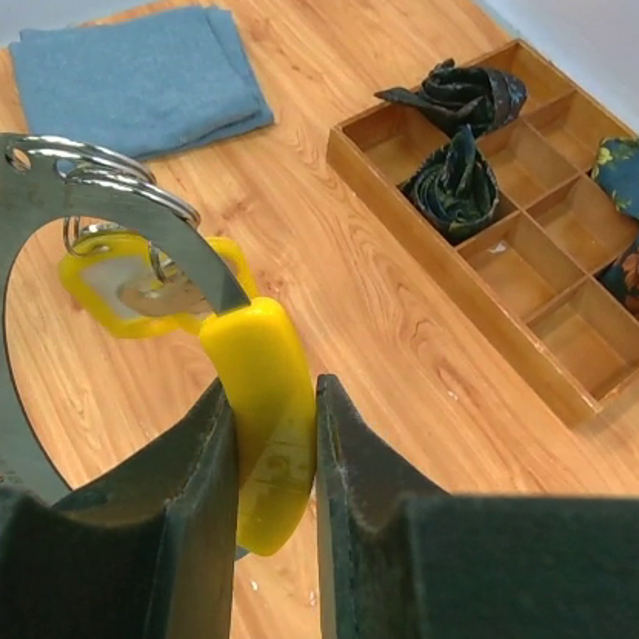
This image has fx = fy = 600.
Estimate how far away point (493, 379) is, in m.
0.52
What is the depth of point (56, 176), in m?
0.10
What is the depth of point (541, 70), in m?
0.65
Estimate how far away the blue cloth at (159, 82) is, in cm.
61.8
